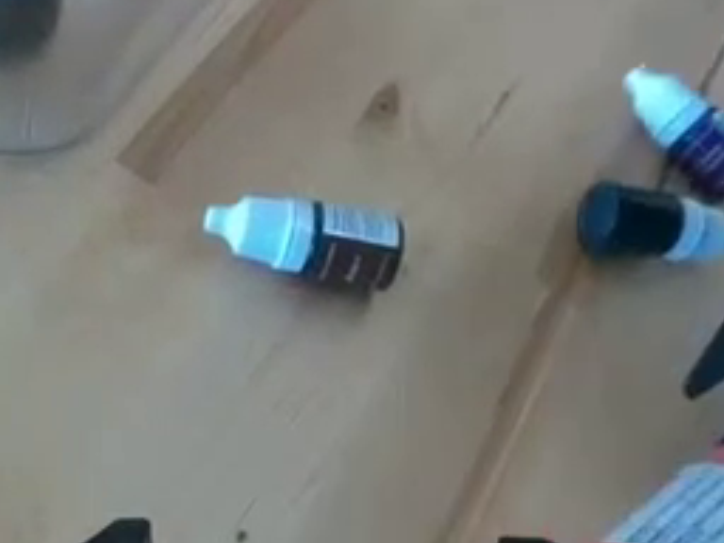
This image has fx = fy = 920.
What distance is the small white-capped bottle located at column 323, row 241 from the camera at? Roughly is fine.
22 cm.

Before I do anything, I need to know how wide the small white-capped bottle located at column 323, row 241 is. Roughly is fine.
2 cm.

